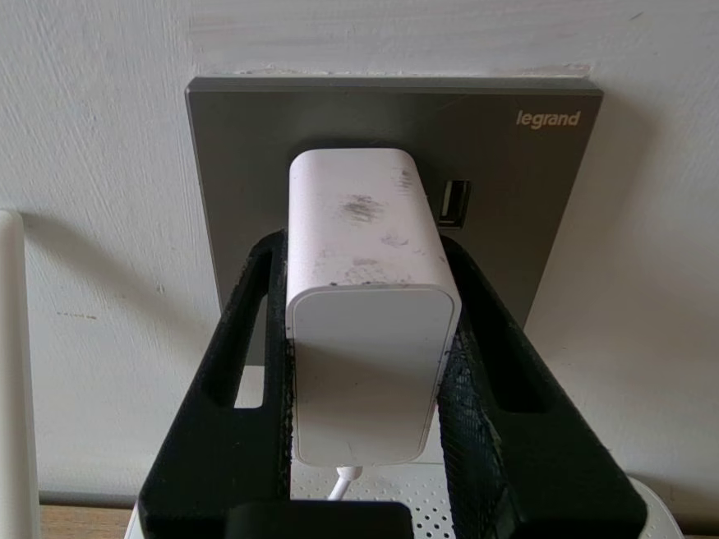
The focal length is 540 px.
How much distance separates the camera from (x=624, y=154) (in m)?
0.13

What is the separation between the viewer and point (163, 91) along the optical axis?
120mm

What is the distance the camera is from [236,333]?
95 mm

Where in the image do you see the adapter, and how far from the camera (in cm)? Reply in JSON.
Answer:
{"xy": [366, 297], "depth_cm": 9.0}

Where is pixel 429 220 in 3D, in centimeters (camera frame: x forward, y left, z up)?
(10.4, -1.3, 0.9)

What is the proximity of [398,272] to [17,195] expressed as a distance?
11.4 centimetres

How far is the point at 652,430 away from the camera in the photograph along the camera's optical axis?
0.20 m

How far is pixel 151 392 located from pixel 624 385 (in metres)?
0.17

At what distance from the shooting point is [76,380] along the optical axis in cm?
18.8

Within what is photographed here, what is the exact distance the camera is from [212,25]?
0.11 metres

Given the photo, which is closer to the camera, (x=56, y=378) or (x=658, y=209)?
(x=658, y=209)

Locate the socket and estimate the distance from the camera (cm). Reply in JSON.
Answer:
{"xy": [394, 124], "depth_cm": 11.8}

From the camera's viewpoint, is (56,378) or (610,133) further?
(56,378)

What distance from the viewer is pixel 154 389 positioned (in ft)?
0.63

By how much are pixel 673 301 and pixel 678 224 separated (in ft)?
0.09

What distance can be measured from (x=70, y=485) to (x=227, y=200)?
188 millimetres

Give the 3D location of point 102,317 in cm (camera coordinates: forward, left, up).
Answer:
(16.8, 8.5, -1.6)

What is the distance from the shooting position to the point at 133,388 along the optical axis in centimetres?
19.1
